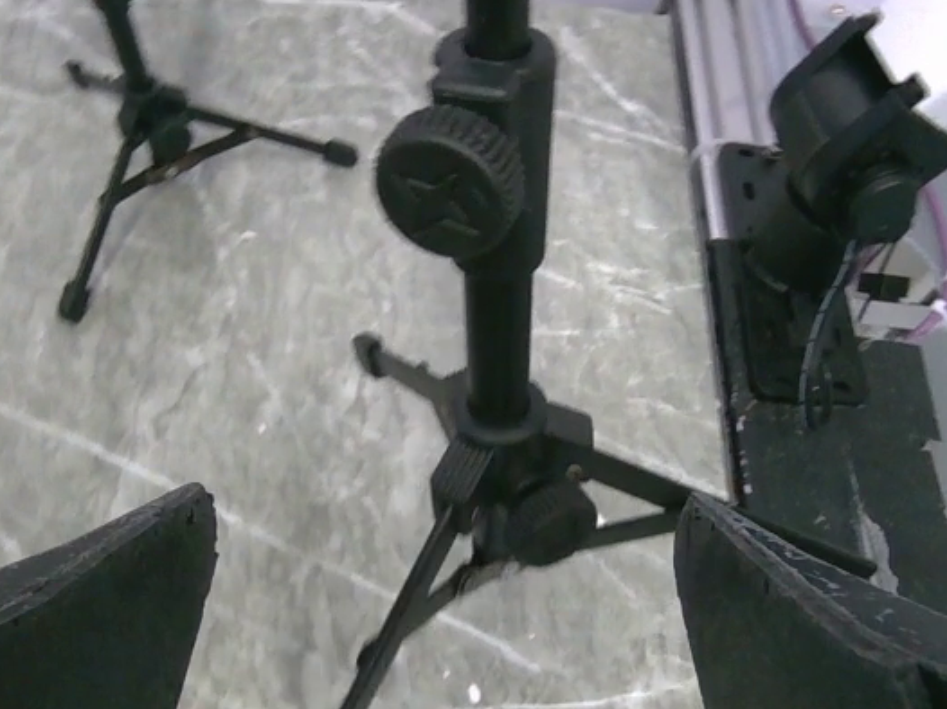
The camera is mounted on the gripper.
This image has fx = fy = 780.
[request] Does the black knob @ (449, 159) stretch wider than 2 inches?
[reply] nope
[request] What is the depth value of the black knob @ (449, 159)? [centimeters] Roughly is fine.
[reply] 11 centimeters
